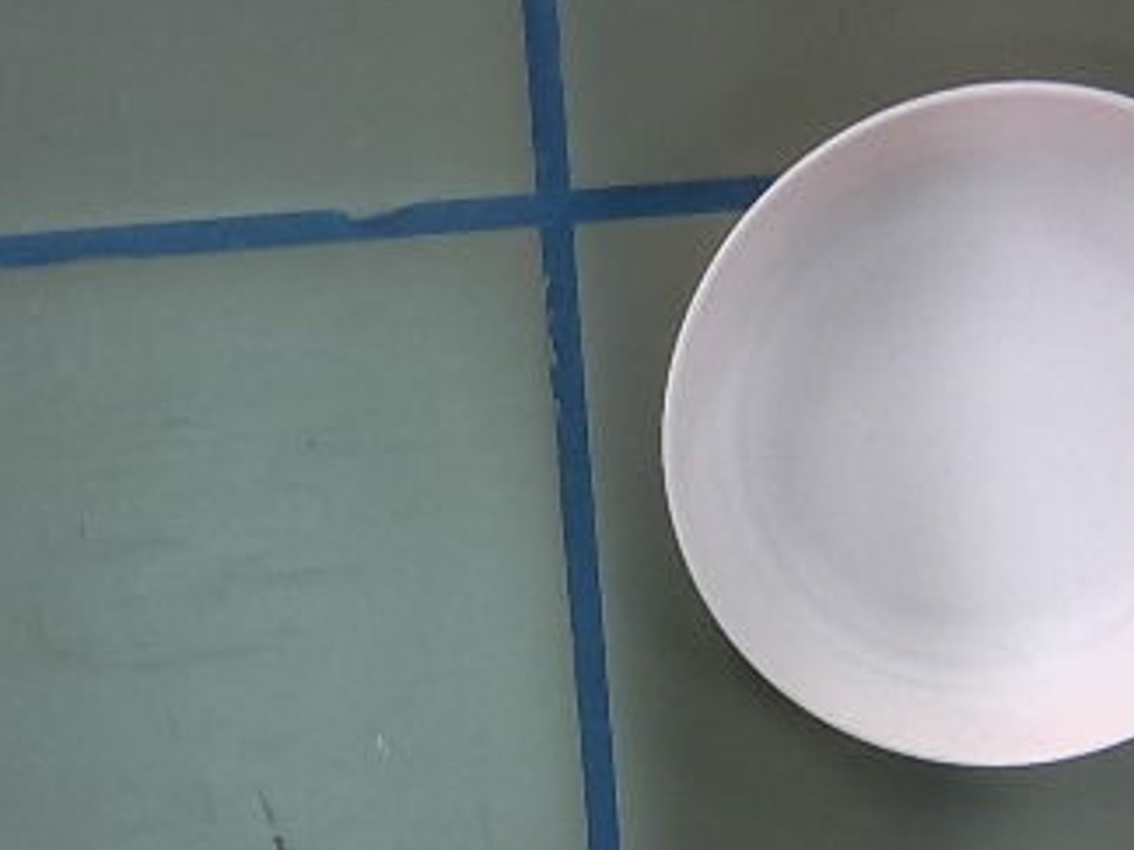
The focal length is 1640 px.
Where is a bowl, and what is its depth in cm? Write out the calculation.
Location: (1009, 407)
Opposite edges: (1008, 85), (1008, 764)
Apparent span = 764 - 85 = 679 px
Real span ≈ 19.6 cm
Depth = focal length · real span / apparent span = 1640 · 19.6 / 679 = 47.3 cm
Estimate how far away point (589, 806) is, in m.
0.52
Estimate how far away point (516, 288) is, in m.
0.48
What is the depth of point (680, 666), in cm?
50.8
